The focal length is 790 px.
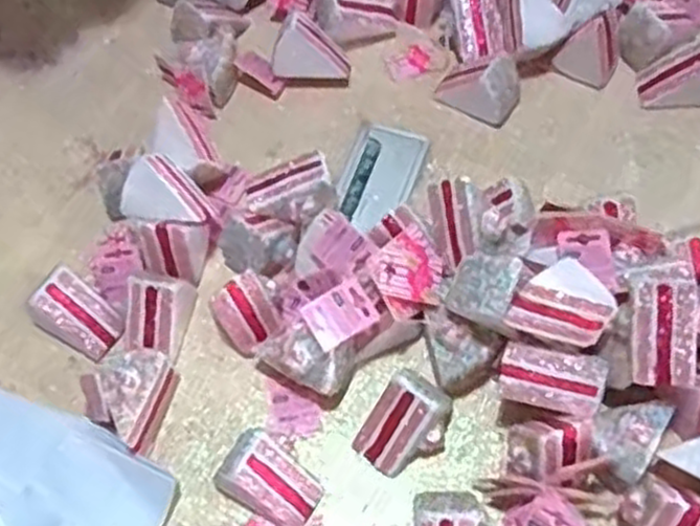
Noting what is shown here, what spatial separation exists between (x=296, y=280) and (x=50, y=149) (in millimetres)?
347

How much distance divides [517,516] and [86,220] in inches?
21.23

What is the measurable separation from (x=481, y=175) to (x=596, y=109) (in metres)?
0.163

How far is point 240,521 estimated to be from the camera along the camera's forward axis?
2.339 ft

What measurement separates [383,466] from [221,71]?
469 mm

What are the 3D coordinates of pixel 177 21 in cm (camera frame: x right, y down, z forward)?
(-20.2, -28.2, 92.9)

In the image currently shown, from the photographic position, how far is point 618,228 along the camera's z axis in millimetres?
738

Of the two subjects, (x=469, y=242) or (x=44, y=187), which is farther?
(x=44, y=187)

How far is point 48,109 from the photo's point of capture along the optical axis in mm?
951

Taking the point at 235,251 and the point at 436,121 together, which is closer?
the point at 235,251

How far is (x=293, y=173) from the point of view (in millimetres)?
799

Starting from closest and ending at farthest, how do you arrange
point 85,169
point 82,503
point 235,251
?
point 82,503
point 235,251
point 85,169

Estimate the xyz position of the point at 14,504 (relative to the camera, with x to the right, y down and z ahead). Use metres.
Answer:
(-0.297, 0.213, 0.706)

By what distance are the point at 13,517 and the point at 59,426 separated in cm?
8.4

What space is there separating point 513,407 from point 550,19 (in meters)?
0.446

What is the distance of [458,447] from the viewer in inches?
29.23

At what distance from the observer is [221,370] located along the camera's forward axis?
0.784 m

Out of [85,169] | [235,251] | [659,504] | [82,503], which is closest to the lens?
[659,504]

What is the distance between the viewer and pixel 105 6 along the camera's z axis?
102.2 centimetres

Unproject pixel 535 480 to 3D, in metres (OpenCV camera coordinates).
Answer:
(0.157, 0.184, 0.673)

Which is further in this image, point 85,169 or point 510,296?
point 85,169

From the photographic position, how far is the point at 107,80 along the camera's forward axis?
0.959m

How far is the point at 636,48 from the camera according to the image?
2.968ft
